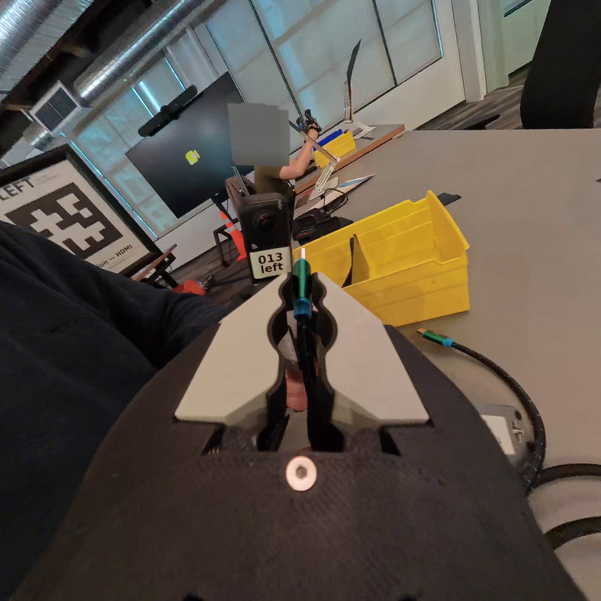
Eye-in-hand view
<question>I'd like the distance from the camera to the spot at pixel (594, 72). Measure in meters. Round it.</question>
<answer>Approximately 0.67 meters.</answer>
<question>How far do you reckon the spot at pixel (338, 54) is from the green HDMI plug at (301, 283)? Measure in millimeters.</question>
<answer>Approximately 5326 millimeters.</answer>
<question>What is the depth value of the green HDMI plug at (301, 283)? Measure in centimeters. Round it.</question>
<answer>Approximately 14 centimeters.</answer>
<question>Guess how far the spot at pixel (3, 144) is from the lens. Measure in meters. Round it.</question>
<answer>Approximately 3.86 meters.</answer>
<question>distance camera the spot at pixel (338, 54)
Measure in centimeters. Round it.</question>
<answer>Approximately 386 centimeters.</answer>
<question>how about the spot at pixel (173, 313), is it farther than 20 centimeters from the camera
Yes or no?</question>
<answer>Yes.</answer>
